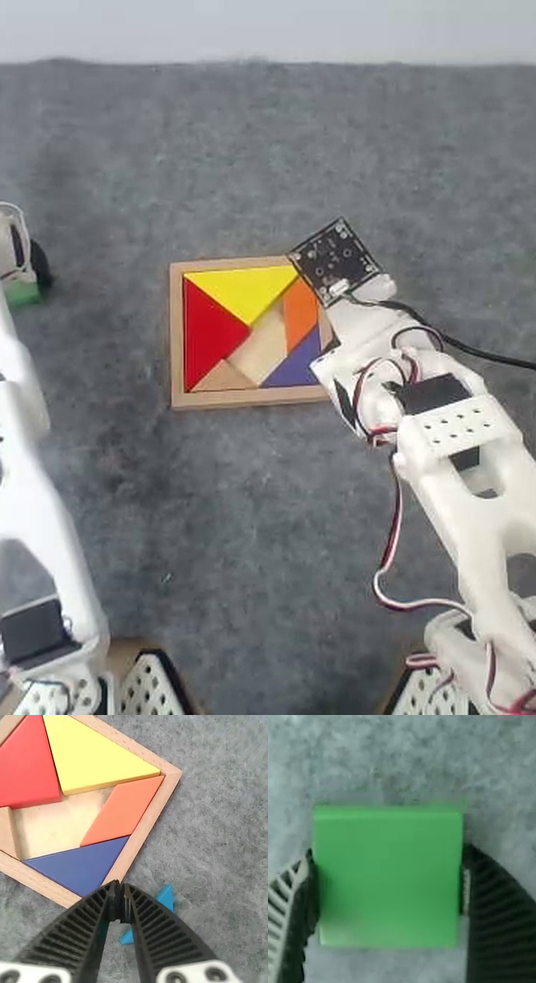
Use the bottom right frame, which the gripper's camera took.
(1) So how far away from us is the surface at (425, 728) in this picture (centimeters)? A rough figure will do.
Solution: 12cm or so.
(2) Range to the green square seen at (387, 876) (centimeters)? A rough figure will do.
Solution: Approximately 12cm.
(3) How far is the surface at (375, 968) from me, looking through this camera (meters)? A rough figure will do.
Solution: The camera is 0.14m from the surface at (375, 968).
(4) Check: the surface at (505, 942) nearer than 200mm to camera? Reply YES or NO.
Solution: YES
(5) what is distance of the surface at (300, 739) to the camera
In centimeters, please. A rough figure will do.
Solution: That's 12cm.
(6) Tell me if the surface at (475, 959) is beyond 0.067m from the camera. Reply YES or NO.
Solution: YES
